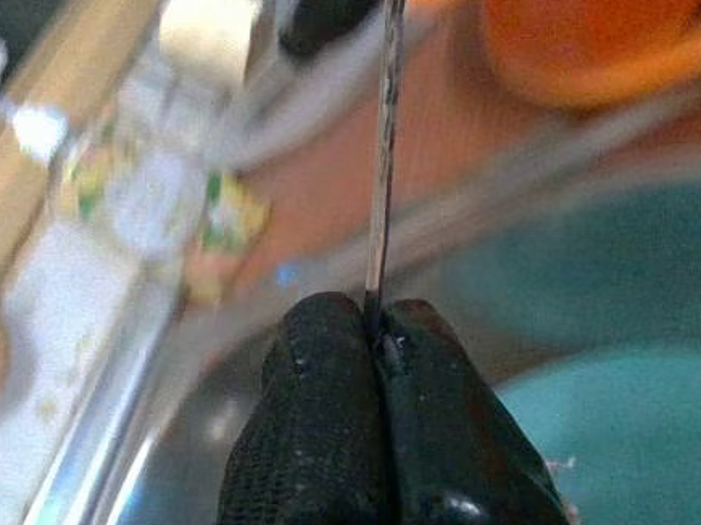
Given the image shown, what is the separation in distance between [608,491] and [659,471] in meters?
0.02

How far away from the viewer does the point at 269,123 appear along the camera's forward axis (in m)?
0.45

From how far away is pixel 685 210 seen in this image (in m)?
0.18

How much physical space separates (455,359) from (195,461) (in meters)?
0.33

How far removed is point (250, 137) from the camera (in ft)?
1.56

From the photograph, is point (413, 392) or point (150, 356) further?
point (150, 356)

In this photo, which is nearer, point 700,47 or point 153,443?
point 700,47

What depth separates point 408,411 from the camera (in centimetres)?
6.8

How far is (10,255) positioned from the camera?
455mm

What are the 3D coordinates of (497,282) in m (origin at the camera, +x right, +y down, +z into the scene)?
(0.055, 0.008, 0.251)

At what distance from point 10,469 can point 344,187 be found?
28.6cm

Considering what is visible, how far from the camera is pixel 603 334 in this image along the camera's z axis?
257 mm

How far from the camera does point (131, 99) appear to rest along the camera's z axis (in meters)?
0.54

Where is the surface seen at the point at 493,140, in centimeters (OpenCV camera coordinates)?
(5.3, -4.5, 24.9)

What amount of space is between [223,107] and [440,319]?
1.595 feet

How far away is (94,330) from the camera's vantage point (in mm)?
467

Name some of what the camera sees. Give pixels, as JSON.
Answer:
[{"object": "thin metal utensil", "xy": [392, 79]}]

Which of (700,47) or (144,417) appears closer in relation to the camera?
(700,47)
